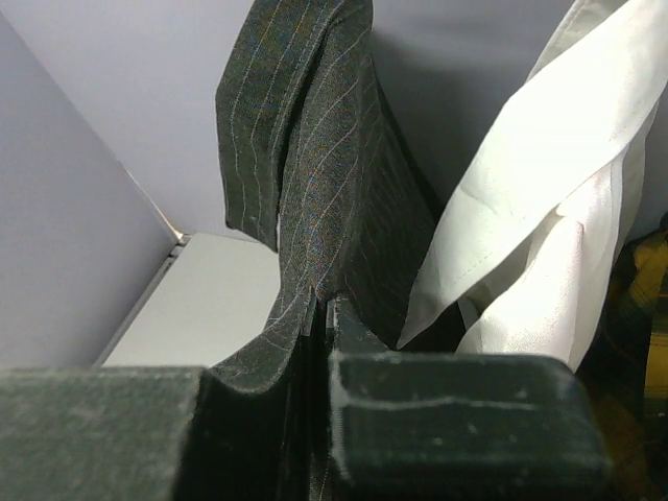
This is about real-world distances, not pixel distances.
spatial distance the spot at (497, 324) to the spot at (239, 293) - 61.2 cm
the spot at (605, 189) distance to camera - 14.2 cm
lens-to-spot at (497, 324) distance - 16.1 cm
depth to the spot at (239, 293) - 72.1 cm
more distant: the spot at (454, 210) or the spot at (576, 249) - the spot at (454, 210)
